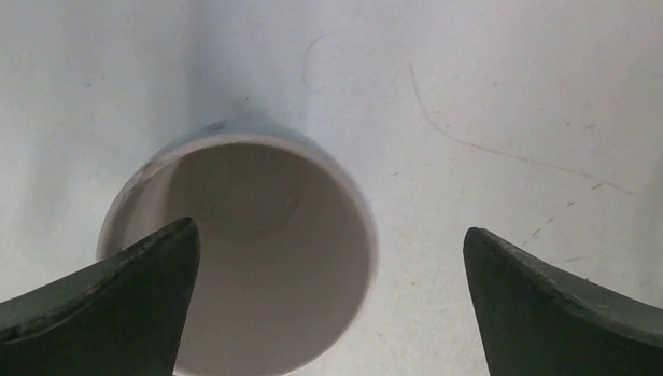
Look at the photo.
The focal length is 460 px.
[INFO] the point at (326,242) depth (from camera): 0.193 m
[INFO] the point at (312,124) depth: 0.236 m
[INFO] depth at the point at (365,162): 0.245 m
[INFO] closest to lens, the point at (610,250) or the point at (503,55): the point at (503,55)
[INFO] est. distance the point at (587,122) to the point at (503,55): 0.067 m
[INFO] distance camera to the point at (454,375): 0.294 m
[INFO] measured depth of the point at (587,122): 0.262 m
